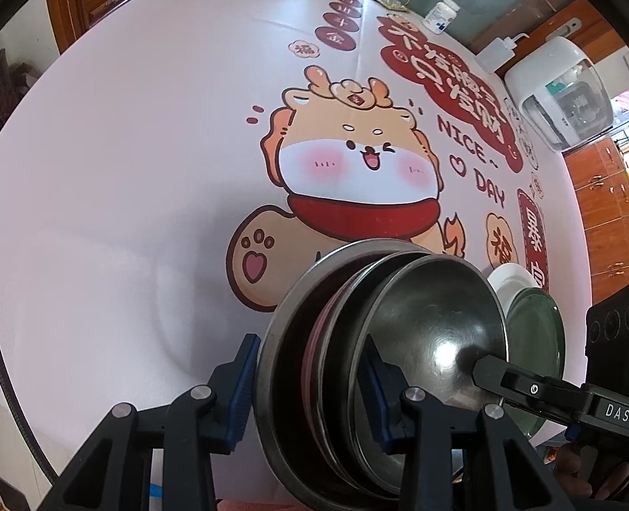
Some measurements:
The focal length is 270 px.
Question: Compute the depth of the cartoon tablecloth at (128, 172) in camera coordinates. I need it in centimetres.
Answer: It's roughly 15.0 centimetres from the lens.

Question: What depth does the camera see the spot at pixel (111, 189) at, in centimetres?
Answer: Its depth is about 14.3 centimetres.

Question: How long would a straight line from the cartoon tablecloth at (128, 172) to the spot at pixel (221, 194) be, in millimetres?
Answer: 72 millimetres or so.

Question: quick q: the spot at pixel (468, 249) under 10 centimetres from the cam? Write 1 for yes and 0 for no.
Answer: 0

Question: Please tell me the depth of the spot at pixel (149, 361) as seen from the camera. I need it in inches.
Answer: Somewhere near 5.1 inches.

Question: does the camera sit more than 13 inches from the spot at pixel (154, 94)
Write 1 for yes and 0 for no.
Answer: 0

